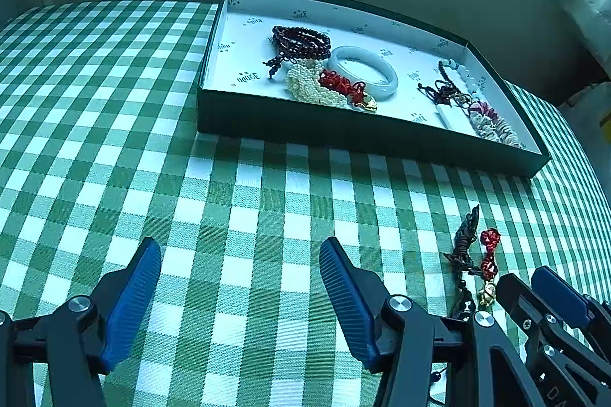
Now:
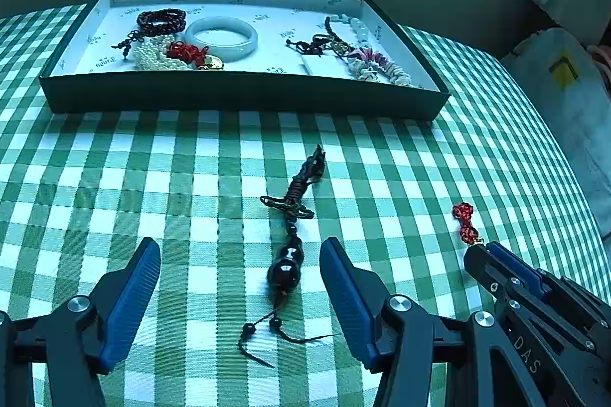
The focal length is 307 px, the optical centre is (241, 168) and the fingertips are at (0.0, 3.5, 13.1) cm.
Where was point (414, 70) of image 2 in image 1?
[515, 128]
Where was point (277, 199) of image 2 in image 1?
[450, 255]
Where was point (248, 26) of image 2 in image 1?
[385, 63]
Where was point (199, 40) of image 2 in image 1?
[348, 72]
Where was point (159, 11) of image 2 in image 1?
[291, 29]
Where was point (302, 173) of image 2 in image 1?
[465, 231]
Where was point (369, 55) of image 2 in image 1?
[485, 109]
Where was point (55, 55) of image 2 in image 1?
[204, 61]
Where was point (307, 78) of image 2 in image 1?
[447, 133]
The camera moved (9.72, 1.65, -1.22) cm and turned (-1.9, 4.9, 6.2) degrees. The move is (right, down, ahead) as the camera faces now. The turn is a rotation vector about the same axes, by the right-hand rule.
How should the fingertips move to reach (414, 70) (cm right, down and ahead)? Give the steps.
In image 1: (515, 128)
Lens distortion: too large to triangulate
Estimated depth ≈ 26.1 cm
Right of the camera ≈ 17.4 cm
Down from the camera ≈ -9.8 cm
From the fingertips = (right, down, depth) - fingertips = (17.4, -9.8, 26.1) - (0.0, 3.5, 13.1) = (17.4, -13.3, 13.0) cm
Would closing now pinch that exact spot? no
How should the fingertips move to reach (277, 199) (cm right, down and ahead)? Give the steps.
In image 1: (450, 255)
Lens distortion: too large to triangulate
Estimated depth ≈ 17.0 cm
Right of the camera = (x - centre x) · depth / focal length = (277 - 241) · 17.0 / 307 = 2.0 cm
Down from the camera = (y - centre y) · depth / focal length = (199 - 168) · 17.0 / 307 = 1.7 cm
From the fingertips = (right, down, depth) - fingertips = (2.0, 1.7, 17.0) - (0.0, 3.5, 13.1) = (2.0, -1.8, 3.9) cm
Would closing now pinch that exact spot? no
